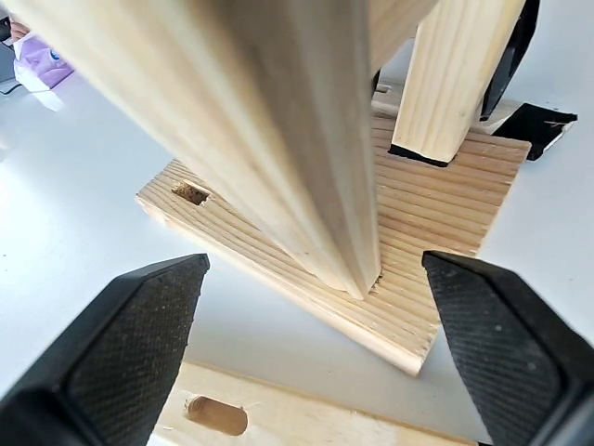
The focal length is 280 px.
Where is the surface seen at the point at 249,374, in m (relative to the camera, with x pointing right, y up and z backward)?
(-0.029, -0.069, -0.146)

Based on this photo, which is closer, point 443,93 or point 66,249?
point 443,93

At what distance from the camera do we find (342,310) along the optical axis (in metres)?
0.132

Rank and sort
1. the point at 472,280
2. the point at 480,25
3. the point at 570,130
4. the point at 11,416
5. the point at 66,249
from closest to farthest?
1. the point at 11,416
2. the point at 472,280
3. the point at 480,25
4. the point at 570,130
5. the point at 66,249

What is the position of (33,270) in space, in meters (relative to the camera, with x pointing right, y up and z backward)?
(-0.235, -0.026, -0.242)

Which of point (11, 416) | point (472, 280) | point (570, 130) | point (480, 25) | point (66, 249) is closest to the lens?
point (11, 416)

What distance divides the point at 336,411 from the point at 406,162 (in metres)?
0.138

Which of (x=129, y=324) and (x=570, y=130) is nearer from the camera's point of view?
(x=129, y=324)

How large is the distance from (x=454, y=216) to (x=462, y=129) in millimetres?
46

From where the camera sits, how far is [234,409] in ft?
0.413

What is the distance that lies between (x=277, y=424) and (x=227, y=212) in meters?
0.126

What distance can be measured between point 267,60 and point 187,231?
17.0 centimetres

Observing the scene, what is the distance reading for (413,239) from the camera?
14.3 cm

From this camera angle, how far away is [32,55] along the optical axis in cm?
49.6

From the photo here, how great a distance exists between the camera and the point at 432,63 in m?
0.131

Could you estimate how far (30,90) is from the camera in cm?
54.5

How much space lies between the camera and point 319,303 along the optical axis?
0.137m

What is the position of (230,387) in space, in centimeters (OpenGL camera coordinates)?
(-3.4, -6.6, -12.7)

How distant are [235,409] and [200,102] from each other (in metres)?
0.125

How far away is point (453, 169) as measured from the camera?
159mm

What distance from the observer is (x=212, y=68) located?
4.7cm

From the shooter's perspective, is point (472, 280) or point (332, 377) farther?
point (332, 377)
